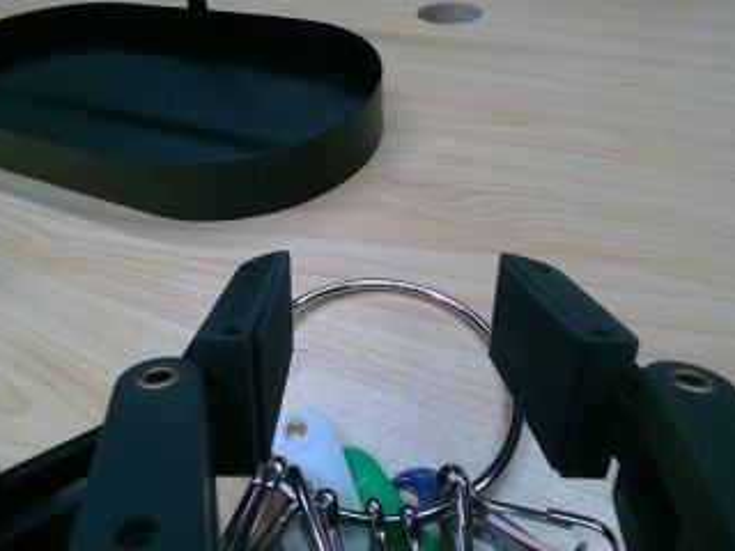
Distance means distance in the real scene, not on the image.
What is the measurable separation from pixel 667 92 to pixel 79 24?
1.286 ft

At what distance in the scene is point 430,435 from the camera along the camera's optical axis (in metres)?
0.144

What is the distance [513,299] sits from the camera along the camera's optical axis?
0.306ft

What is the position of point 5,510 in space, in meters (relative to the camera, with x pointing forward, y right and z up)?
(0.058, -0.043, -0.028)

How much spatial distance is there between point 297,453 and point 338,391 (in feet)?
0.085

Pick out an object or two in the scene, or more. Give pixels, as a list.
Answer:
- ring [384, 285]

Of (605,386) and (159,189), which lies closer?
(605,386)

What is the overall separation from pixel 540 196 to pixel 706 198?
69 millimetres

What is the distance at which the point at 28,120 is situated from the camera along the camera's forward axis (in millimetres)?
294

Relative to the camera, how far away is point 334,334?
172 millimetres

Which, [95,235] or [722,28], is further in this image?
[722,28]

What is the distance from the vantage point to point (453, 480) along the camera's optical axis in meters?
0.123

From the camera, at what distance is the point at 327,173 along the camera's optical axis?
22.2cm

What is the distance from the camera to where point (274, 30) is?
1.007 ft

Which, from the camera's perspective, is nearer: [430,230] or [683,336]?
[683,336]

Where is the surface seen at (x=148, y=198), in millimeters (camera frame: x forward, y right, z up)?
(215, -96, 34)

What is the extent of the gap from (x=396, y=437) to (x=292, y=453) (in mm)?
30

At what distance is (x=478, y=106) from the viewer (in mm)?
280
